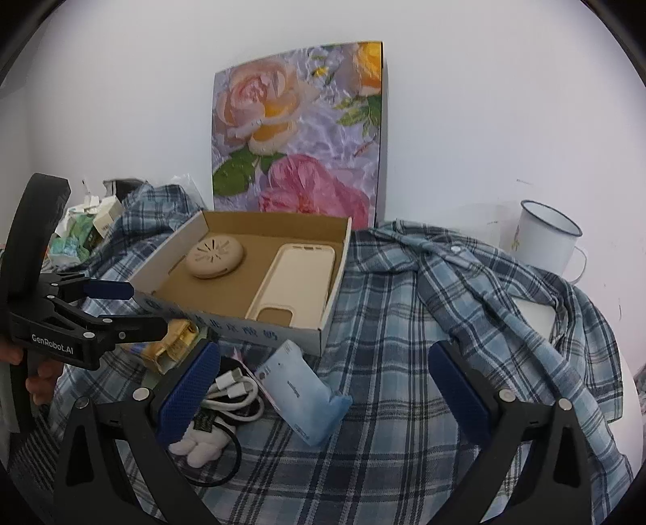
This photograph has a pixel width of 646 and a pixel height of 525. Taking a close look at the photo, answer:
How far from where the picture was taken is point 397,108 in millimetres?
295

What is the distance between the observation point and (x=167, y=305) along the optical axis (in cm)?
20.9

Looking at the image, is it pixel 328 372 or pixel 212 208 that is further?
pixel 212 208

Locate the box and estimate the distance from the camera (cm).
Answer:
(267, 323), 18.2 cm

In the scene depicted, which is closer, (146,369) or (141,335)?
(141,335)

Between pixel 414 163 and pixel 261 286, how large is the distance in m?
0.285

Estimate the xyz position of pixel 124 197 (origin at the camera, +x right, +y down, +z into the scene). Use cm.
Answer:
(-51.4, -18.6, 46.7)

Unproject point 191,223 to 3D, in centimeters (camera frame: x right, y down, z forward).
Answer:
(-19.7, -7.0, 32.8)

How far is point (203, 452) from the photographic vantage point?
0.364ft

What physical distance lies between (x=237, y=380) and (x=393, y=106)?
38.1 centimetres

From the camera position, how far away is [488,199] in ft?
1.072

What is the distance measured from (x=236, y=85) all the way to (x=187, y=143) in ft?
0.600

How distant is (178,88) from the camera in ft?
1.123

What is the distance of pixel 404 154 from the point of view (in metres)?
0.334

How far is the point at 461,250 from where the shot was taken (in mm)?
258

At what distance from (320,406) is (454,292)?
0.172 meters

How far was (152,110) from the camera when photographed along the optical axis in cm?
38.0

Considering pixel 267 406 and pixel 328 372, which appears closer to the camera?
pixel 267 406

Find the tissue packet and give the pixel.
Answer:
(301,390)

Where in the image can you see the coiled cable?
(232, 390)
